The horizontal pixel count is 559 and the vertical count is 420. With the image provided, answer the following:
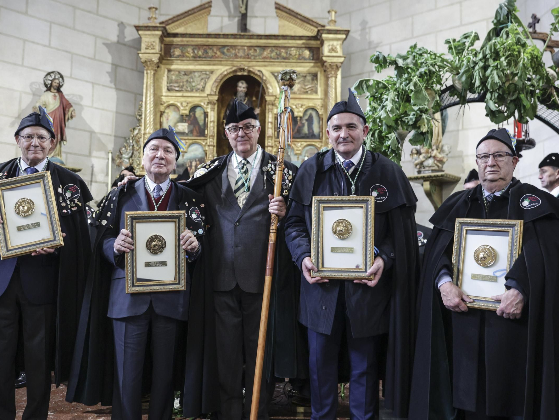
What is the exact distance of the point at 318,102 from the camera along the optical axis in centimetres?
885

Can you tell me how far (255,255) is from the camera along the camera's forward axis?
10.9 ft

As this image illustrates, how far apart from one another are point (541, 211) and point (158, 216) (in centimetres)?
209

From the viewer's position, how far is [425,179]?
26.2 ft

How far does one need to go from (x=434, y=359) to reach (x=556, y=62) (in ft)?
5.62

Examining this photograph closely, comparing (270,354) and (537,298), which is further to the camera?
(270,354)

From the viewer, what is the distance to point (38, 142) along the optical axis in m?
3.33

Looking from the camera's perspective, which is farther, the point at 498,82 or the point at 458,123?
the point at 458,123

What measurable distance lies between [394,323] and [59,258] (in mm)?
2052

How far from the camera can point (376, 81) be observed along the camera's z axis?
4.30 meters

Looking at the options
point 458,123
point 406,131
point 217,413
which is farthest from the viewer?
point 458,123

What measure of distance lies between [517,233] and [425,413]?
3.51 feet

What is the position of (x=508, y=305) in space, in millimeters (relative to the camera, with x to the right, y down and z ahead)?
(1156, 482, 2748)

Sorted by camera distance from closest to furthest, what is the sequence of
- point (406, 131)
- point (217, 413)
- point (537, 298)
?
1. point (537, 298)
2. point (217, 413)
3. point (406, 131)

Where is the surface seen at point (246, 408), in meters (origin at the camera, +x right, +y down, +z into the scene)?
(-0.20, 1.20, 3.28)

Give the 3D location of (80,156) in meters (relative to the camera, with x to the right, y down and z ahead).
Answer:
(-3.39, -0.91, 9.18)

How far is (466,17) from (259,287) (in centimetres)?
737

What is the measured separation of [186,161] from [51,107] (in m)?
2.25

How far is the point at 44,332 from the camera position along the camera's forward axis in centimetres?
323

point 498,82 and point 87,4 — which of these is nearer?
point 498,82

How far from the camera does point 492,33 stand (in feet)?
12.8

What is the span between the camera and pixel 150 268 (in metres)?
3.10

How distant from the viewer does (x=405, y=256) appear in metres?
3.06
